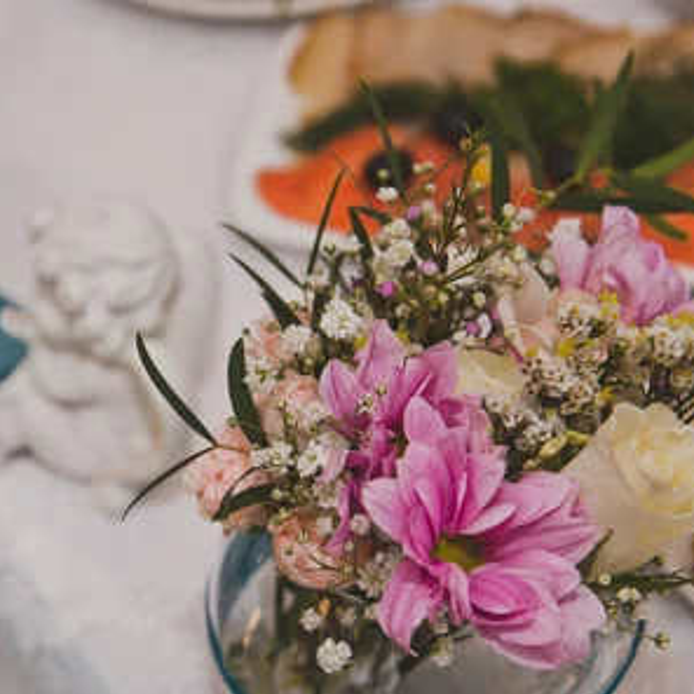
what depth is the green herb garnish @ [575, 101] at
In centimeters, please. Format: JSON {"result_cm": 101}
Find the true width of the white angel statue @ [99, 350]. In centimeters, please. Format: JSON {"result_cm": 10}
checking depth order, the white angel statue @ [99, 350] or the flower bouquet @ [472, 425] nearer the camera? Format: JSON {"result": "flower bouquet"}
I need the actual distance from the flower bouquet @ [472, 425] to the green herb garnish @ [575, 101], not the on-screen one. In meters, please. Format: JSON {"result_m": 0.38}
